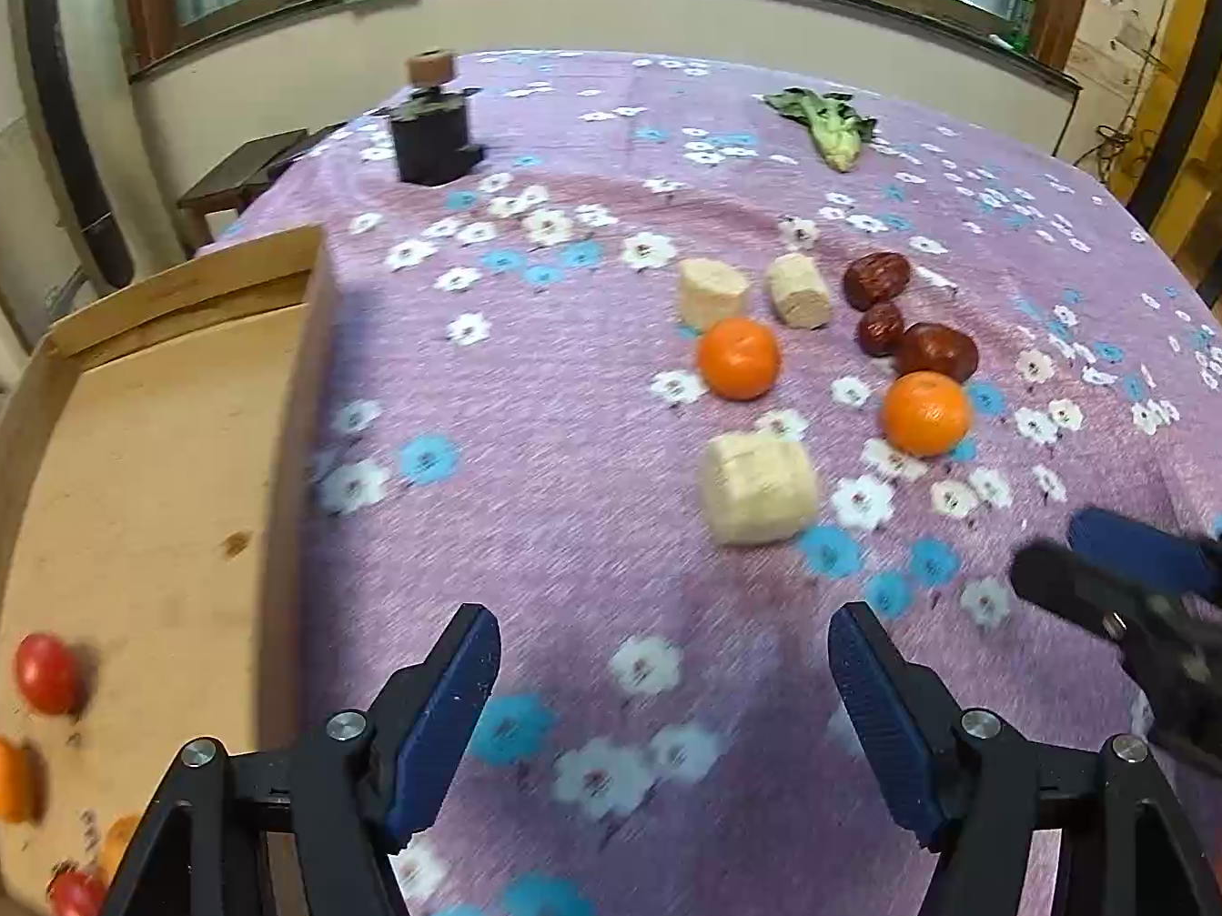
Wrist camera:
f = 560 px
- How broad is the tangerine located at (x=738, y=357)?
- Around 1.3 in
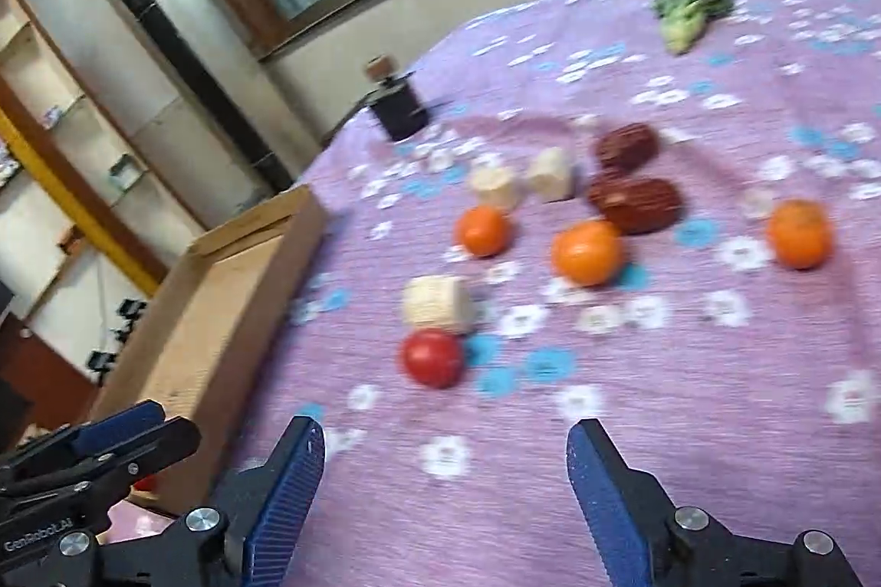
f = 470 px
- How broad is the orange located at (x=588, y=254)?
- Around 1.4 in
